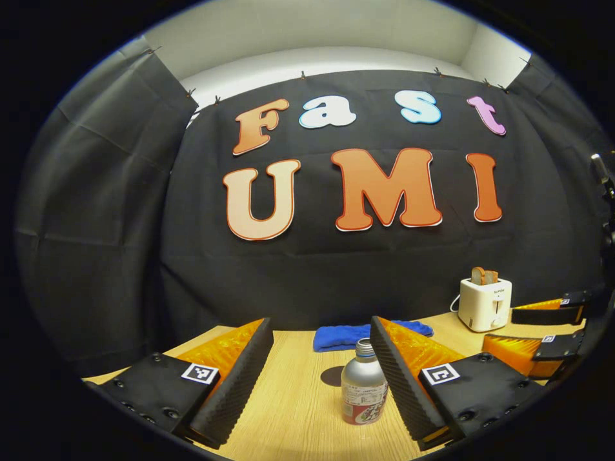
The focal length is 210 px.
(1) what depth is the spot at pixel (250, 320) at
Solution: Close to 595 millimeters.
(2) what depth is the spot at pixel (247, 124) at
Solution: Close to 698 millimeters.
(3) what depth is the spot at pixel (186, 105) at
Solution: Close to 793 millimeters.
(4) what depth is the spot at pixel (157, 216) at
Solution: Close to 651 millimeters.
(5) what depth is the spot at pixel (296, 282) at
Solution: Close to 582 millimeters.
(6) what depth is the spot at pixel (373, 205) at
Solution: Close to 561 millimeters.
